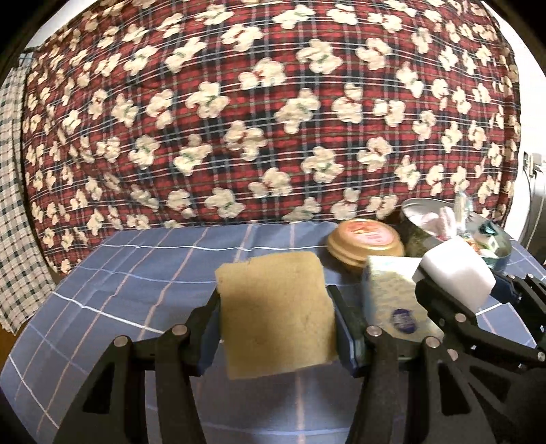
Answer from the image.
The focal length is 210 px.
Point (288,294) or point (211,271), which one's closer?

point (288,294)

What's the camera depth reading for point (139,357), in cm? Round it.

6 centimeters

I need the actual distance from point (288,294) to point (267,287), not the on-screen one. Give it in cm. Round it.

1 centimeter

Tell which is farther away: point (212,247) or point (267,287).

point (212,247)

